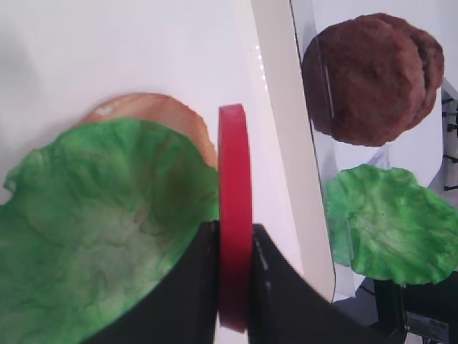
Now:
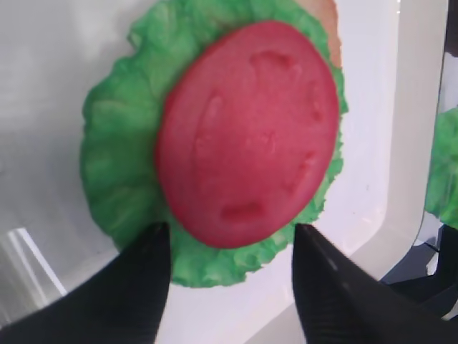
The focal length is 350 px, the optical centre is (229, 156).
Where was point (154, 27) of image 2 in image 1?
[28, 172]
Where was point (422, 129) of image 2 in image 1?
[312, 197]
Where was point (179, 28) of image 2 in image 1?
[54, 168]
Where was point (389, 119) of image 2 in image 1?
[285, 191]
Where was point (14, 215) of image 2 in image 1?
out of view
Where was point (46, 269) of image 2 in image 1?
out of view
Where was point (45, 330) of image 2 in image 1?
on the gripper
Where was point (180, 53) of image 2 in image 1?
[57, 187]
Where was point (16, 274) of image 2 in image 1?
out of view
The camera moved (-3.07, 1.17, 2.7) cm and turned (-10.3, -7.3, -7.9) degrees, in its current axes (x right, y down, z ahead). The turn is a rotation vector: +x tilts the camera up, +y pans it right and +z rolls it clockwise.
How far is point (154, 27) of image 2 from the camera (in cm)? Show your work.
Same point in image 1: (28, 172)
Lens distortion: small
With the camera's turn undone = (28, 172) rotated by (10.3, 7.3, 7.9) degrees = (85, 86)
Disparity in x = 85 - 154 = -69 px
Pixels from centre = 85 - 229 = -144 px
Depth = (focal length * move right - pixels from centre * move ahead) / disparity = (350 * (-3.07) - (-144) * 2.7) / (-69) = (-1074.5 - (-388.8)) / (-69) = -685.7 / (-69) = 9.9 cm
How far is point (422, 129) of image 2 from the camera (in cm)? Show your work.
Same point in image 1: (312, 197)
Lens distortion: small
With the camera's turn undone = (312, 197) rotated by (10.3, 7.3, 7.9) degrees = (358, 149)
Disparity in x = 358 - 422 = -64 px
Pixels from centre = 358 - 229 = 129 px
Depth = (focal length * move right - pixels from centre * move ahead) / disparity = (350 * (-3.07) - 129 * 2.7) / (-64) = (-1074.5 - 348.3) / (-64) = -1422.8 / (-64) = 22.2 cm
